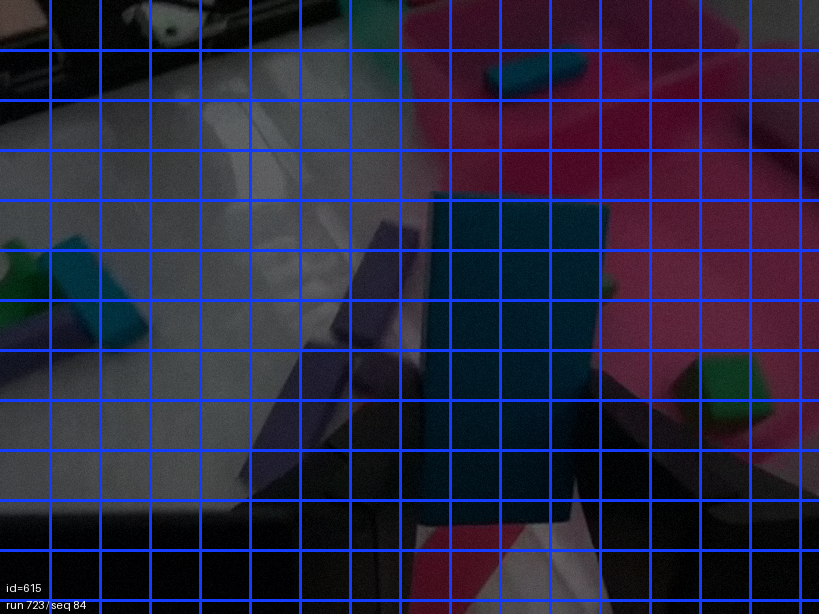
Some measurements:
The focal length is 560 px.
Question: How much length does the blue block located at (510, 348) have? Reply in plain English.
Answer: around 0.060 m

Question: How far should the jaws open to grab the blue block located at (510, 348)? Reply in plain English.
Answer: Maybe 0.029 m.

